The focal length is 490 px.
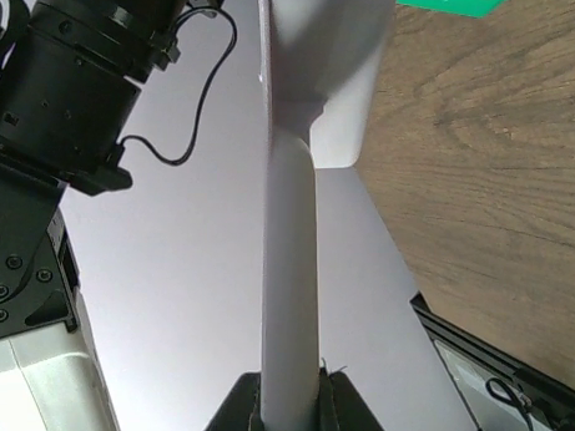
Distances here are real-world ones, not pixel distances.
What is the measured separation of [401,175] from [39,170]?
1.188 ft

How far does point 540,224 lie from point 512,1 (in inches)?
6.39

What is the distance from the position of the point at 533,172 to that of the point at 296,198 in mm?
289

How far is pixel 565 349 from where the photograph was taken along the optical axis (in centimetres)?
42.0

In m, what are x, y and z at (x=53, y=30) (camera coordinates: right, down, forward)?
(-0.099, -0.078, 0.204)

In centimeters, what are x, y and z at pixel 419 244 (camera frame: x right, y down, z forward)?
(15.3, 3.4, 56.3)

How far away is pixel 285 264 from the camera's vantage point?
0.08 metres

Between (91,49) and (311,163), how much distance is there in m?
0.16

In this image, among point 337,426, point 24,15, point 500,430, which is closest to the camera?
point 337,426

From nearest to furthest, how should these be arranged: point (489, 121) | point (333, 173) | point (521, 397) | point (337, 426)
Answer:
point (337, 426), point (489, 121), point (521, 397), point (333, 173)

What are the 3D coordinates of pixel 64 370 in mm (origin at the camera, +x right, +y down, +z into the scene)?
(-109, 76, 234)

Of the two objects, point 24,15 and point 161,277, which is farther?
point 161,277

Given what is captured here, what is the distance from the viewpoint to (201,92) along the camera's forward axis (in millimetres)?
584

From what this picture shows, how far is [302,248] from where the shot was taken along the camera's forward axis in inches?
3.24

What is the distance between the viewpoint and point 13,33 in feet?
0.68

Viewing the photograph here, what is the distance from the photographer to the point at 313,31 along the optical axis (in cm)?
8.3

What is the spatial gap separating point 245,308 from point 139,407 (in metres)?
0.18

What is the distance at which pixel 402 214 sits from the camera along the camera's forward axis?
55.6 centimetres

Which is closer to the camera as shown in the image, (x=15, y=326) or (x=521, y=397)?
(x=15, y=326)

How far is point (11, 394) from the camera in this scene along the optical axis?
0.23 meters

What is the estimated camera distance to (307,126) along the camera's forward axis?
92mm

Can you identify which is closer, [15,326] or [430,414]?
[15,326]

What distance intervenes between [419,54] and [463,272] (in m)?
0.25
